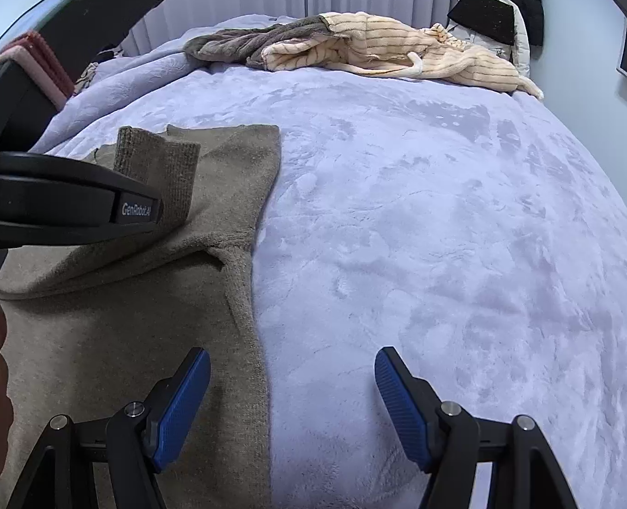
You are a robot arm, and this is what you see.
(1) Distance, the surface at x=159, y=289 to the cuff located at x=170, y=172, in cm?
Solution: 8.1 centimeters
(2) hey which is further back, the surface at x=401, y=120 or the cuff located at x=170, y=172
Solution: The surface at x=401, y=120
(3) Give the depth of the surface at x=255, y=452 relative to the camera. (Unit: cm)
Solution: 11.2 centimeters
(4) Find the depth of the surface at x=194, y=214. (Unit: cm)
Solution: 20.9 centimeters
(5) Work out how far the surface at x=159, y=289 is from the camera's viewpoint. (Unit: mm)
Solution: 176 millimeters
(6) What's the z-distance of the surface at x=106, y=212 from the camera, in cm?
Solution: 5.8 centimeters
